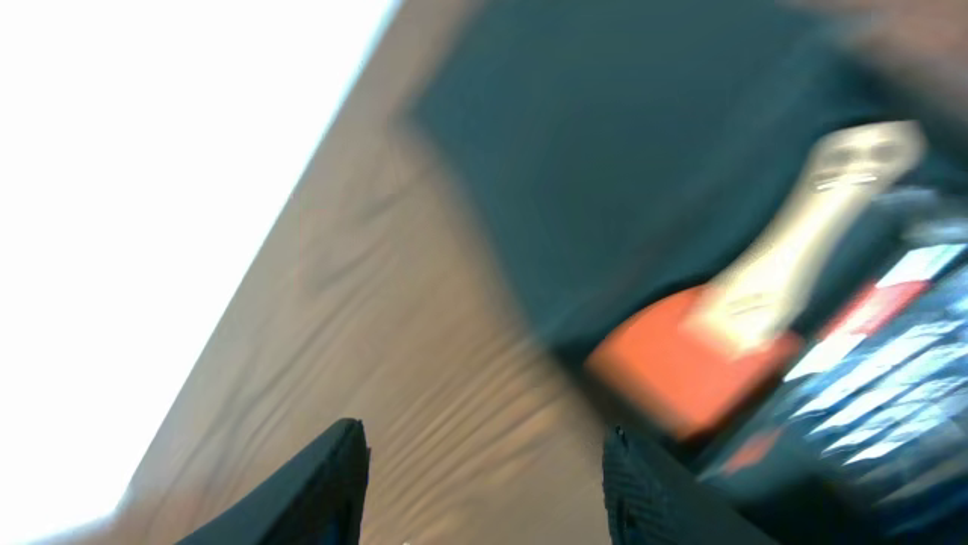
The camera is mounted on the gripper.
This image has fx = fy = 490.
What is the projected distance from the fingertips to the bright white glare at [173, 97] along the approach direction?
approx. 13.1 inches

In the wrist camera's image, what's the vertical gap between the bright white glare at [173, 97] and the gripper's pointing direction?
1.1 inches up

Give me the side offset to the bright white glare at [173, 97], measured from the fingertips.
9.7 inches to the left

